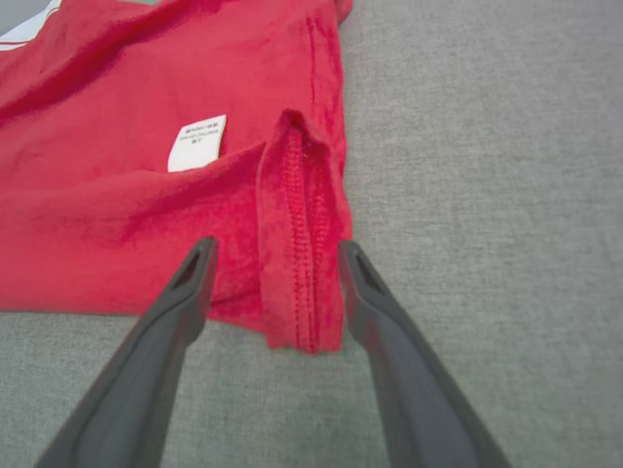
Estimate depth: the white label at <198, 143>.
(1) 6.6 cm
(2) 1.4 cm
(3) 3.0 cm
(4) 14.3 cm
4
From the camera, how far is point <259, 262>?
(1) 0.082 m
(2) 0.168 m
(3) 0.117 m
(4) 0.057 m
3
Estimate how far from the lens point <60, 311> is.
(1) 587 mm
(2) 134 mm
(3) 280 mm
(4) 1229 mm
2
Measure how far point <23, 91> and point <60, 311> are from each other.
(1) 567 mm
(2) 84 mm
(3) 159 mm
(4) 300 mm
3
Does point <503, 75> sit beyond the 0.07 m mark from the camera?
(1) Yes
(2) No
1
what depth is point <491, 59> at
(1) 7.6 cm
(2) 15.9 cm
2
